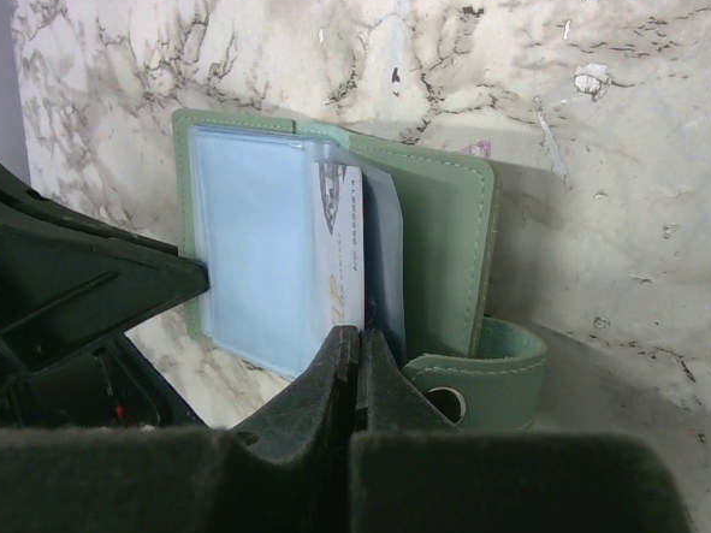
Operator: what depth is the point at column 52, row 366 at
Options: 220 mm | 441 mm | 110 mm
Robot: 220 mm
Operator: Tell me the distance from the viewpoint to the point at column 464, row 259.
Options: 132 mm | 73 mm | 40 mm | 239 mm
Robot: 132 mm
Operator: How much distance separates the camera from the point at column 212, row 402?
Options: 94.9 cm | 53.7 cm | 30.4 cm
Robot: 30.4 cm
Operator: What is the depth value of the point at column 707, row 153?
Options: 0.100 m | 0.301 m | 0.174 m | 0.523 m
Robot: 0.100 m
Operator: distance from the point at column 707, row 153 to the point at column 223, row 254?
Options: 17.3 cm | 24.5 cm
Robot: 17.3 cm
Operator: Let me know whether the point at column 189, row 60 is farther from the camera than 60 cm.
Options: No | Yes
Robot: No
